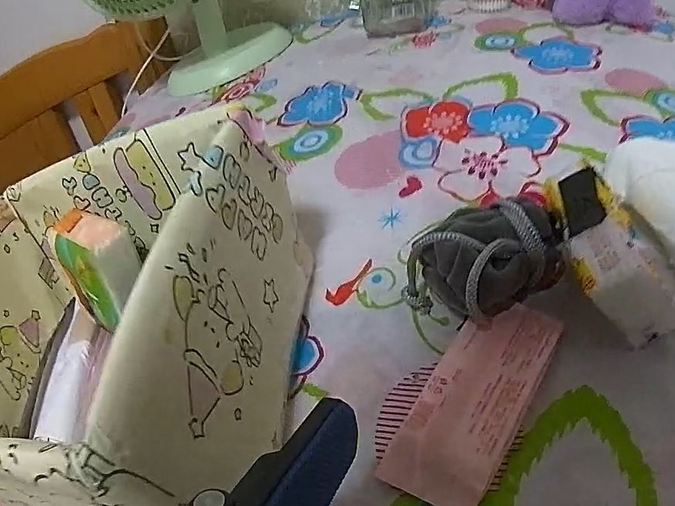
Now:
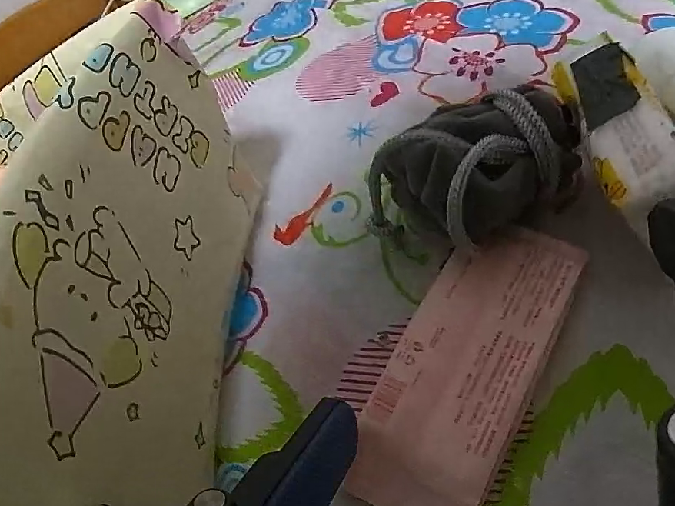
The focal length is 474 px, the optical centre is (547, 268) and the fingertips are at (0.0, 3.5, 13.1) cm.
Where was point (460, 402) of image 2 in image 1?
[473, 420]
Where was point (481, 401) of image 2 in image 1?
[488, 420]
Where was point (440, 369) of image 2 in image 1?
[459, 397]
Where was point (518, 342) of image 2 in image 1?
[514, 381]
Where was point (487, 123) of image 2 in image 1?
[495, 227]
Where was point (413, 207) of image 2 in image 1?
[440, 285]
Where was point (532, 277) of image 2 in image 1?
[524, 338]
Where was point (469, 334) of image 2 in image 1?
[479, 375]
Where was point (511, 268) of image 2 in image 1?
[509, 331]
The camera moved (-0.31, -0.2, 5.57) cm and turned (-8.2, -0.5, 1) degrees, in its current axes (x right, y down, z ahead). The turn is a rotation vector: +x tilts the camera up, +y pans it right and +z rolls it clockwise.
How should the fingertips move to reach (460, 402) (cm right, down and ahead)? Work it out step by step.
In image 1: (473, 420)
Lens distortion: too large to triangulate
Depth by eye ≈ 11.4 cm
Right of the camera ≈ -2.2 cm
Down from the camera ≈ 3.4 cm
From the fingertips = (right, down, depth) − fingertips = (-2.2, 3.4, 11.4) − (0.0, 3.5, 13.1) = (-2.2, -0.1, -1.7) cm
Between the fingers? maybe
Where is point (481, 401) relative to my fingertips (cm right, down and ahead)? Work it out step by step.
In image 1: (488, 420)
Lens distortion: too large to triangulate
Depth by eye ≈ 11.5 cm
Right of the camera ≈ -1.6 cm
Down from the camera ≈ 3.4 cm
From the fingertips = (right, down, depth) − fingertips = (-1.6, 3.4, 11.5) − (0.0, 3.5, 13.1) = (-1.6, -0.1, -1.6) cm
Between the fingers? yes
